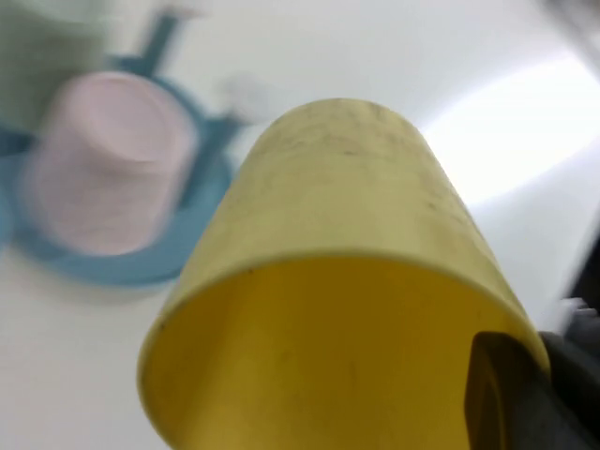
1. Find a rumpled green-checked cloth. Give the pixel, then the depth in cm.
rumpled green-checked cloth not visible
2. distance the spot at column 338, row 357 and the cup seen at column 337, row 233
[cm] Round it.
about 7 centimetres
